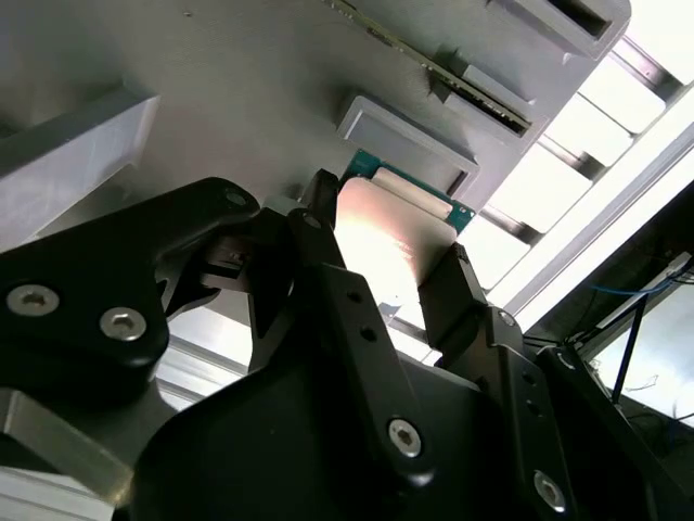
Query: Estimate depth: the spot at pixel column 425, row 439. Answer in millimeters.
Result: 65 mm
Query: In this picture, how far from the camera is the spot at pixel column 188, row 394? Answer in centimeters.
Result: 27.5 cm
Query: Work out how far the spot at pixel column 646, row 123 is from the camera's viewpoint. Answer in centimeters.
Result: 17.8 cm
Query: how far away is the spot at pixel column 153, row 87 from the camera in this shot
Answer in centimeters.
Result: 16.7 cm
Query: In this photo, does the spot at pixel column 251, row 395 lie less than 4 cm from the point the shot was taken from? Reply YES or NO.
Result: NO
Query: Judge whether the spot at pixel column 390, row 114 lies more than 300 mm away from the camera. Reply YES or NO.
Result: NO
